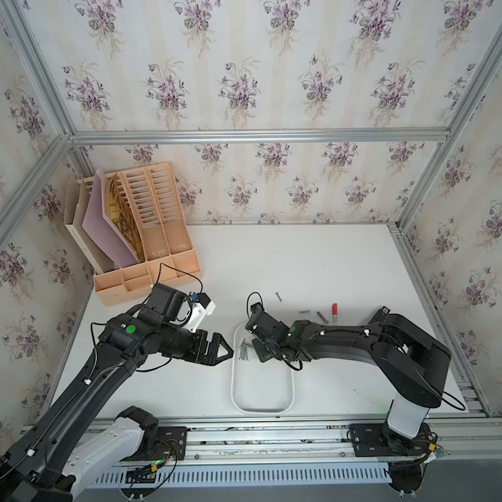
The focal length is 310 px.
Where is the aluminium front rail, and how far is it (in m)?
(232, 442), 0.763 m
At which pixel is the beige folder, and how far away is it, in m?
(75, 208), 0.844 m
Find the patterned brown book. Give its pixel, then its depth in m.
(117, 199), 1.024 m
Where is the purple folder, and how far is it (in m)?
(97, 227), 0.857 m
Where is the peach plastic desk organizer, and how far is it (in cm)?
(153, 195), 109.3 cm
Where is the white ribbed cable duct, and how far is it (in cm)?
(295, 474), 71.2 cm
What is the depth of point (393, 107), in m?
0.937
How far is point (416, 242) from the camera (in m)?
1.205
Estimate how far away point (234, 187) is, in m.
1.156
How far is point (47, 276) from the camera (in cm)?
89.0
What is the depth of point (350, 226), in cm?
124.6
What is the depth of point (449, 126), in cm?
95.8
